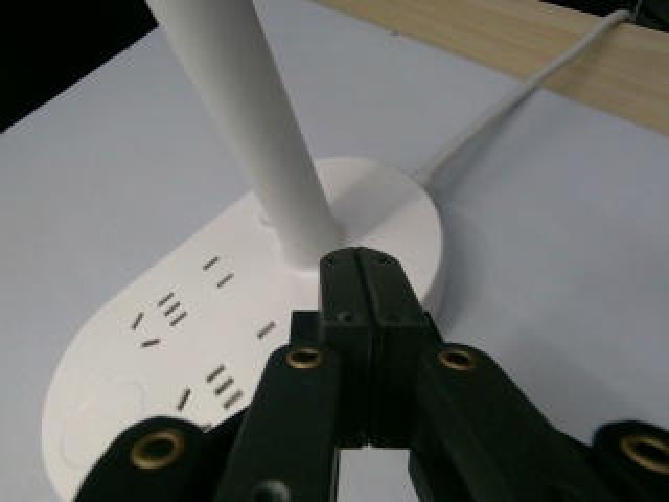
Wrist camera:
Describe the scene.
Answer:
A black gripper with brass-colored joints is closed in front of a white, rounded base with power outlet slots. A white post rises from the base, and a white cable runs from it across a pale surface toward a light wood-grained strip.
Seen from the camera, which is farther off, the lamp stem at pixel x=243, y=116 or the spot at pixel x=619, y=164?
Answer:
spot at pixel x=619, y=164
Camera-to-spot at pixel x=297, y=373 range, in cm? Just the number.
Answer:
6.7
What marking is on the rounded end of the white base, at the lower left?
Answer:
A faint circular outline.
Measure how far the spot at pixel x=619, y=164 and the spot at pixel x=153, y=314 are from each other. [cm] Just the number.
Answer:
21.3
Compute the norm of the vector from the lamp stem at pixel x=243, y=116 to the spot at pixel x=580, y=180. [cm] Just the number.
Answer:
16.0
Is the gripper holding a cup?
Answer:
No, it isn't.
